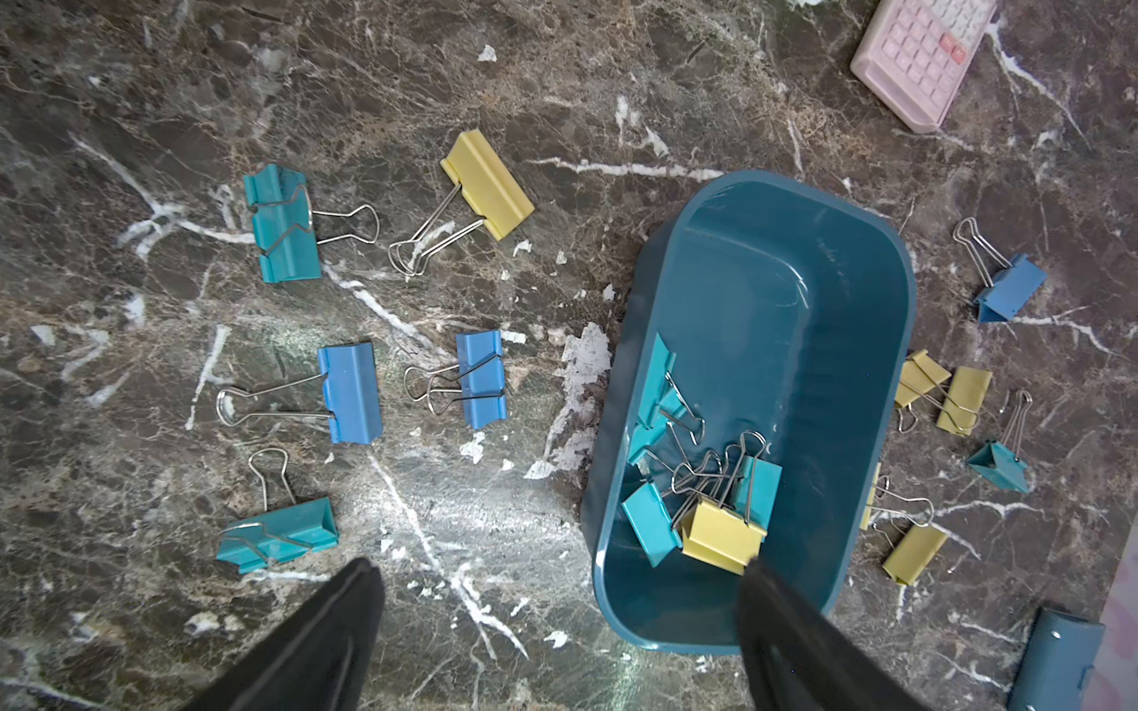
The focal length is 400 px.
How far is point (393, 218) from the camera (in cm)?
22.5
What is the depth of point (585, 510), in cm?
24.8
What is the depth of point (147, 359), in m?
0.20
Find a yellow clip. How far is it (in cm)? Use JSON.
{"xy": [721, 536], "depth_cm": 26.1}
